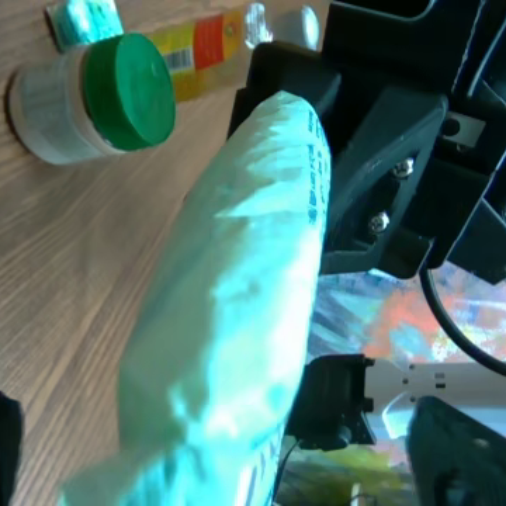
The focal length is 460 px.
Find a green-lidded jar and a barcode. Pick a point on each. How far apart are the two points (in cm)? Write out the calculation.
Green-lidded jar: at (92, 100), depth ~ 25.6 cm
Barcode: at (179, 58), depth ~ 35.2 cm
Offset in the image plane ~ 7.7 cm
Depth offset = 35.2 - 25.6 = 9.6 cm
Straight-line distance = sqrt(offset in the image plane**2 + depth offset**2) = sqrt(7.7**2 + 9.6**2) = 12.3 cm
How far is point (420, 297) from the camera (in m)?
1.010
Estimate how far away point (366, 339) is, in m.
1.109
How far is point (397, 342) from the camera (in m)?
1.082
